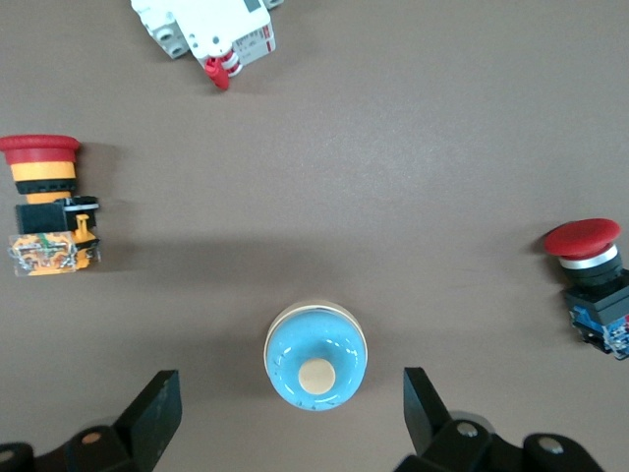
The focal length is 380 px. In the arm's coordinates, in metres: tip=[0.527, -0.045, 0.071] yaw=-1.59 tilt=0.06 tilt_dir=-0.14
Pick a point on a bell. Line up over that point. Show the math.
Bell: pixel (316, 356)
Going straight down, the gripper lands at: (295, 340)
Offset right in the image ≈ 0.011 m
Offset up in the image ≈ -0.008 m
Image right, in the arm's axes = (cos(yaw), sin(yaw)) = (cos(-1.59), sin(-1.59)) = (-0.019, -1.000)
Image up, in the arm's axes = (-sin(yaw), cos(yaw)) = (1.000, -0.019)
Move = offset right × image right + offset up × image up = 0.011 × (-0.019, -1.000) + (-0.008) × (1.000, -0.019) = (-0.008, -0.011) m
Goal = tip + move = (0.527, -0.045) + (-0.008, -0.011) = (0.519, -0.056) m
Length of the move = √((-0.008)² + (-0.011)²) = 0.014 m
Lined up to begin with (within 0.02 m)? 0.014 < 0.02, so yes
